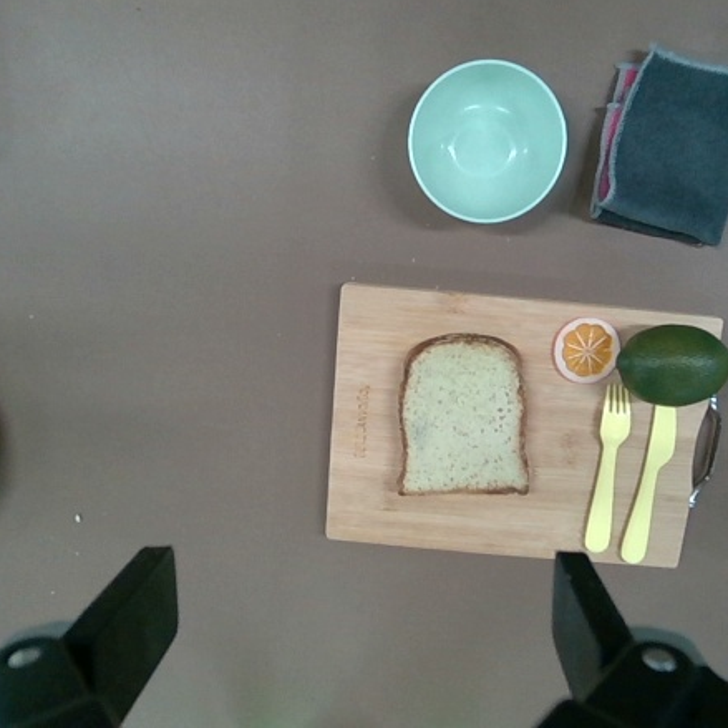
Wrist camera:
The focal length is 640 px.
Prompt: Seen from the wrist camera, if the arm fetches the speckled light brown bread slice @ (463, 403) and brings it back to the gripper's starting point, is the trip out a move to the left?
a. no b. yes
Response: a. no

Prompt: If the arm was aimed at the speckled light brown bread slice @ (463, 403) but stopped at the orange slice @ (587, 342), on which side of its target did it miss, right or left?
a. left b. right
Response: b. right

